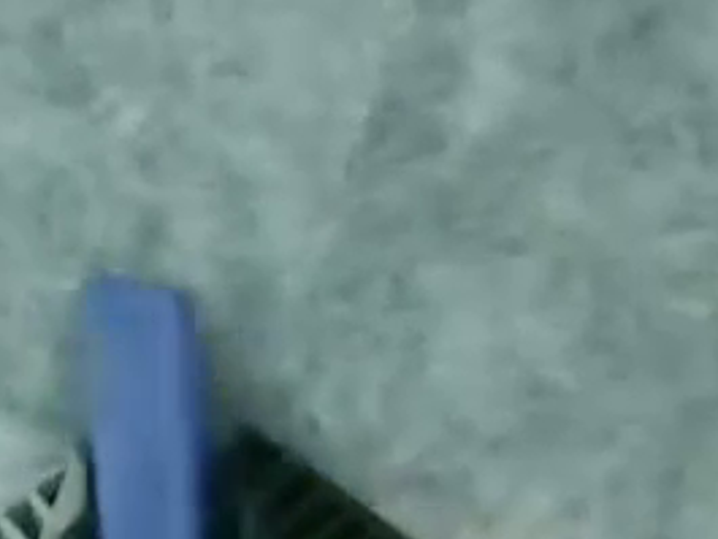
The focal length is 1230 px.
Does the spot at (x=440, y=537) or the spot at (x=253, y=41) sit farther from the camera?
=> the spot at (x=440, y=537)
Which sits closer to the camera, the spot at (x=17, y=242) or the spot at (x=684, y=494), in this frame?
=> the spot at (x=17, y=242)
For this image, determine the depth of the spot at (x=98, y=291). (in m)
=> 0.100 m
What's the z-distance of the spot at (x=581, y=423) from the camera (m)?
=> 0.113 m
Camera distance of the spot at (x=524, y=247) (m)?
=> 0.105 m
